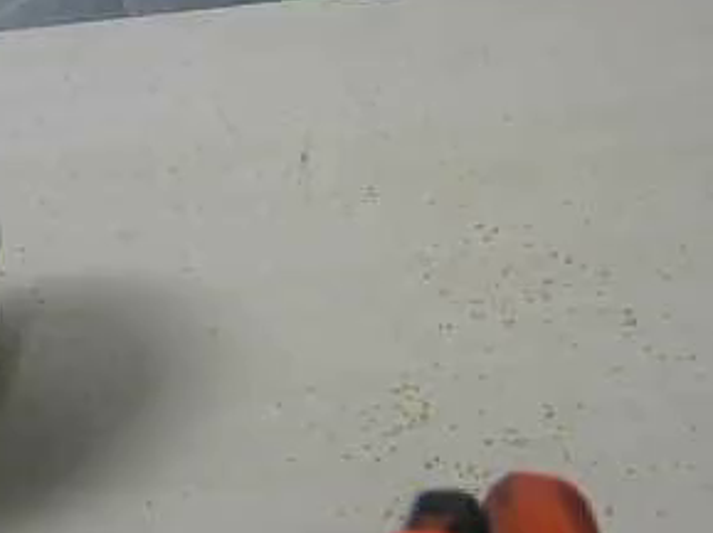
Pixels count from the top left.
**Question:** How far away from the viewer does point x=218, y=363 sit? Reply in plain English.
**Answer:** About 42.9 centimeters.

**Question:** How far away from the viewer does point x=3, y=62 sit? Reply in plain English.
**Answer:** About 66.3 centimeters.

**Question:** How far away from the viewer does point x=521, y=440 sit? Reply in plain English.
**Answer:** About 37.5 centimeters.

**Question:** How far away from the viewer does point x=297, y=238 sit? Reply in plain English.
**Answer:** About 48.6 centimeters.

